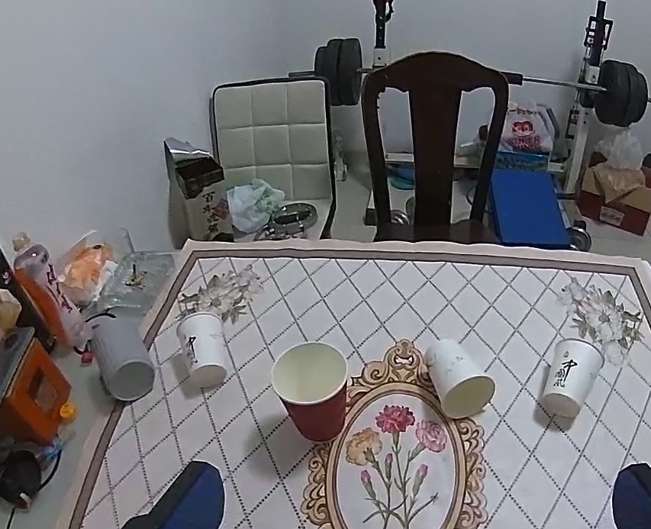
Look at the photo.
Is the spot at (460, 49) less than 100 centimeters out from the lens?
No.
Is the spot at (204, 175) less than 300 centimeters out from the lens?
Yes.
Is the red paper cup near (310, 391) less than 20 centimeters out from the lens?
No.
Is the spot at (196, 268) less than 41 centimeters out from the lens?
No.
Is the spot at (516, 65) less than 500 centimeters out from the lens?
Yes.
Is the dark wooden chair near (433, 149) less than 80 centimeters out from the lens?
No.
